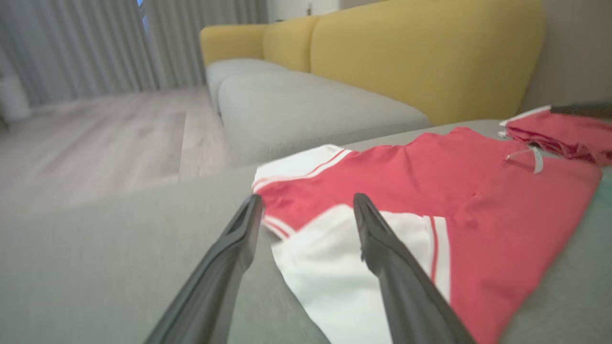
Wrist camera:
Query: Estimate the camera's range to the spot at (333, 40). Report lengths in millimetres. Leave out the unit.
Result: 1209
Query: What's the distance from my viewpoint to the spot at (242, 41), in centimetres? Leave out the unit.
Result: 230
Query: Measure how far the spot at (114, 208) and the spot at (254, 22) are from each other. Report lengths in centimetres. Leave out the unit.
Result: 350
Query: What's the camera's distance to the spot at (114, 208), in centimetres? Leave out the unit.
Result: 28
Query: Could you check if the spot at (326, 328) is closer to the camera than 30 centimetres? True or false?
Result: True
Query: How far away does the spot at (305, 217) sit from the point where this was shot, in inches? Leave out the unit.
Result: 9
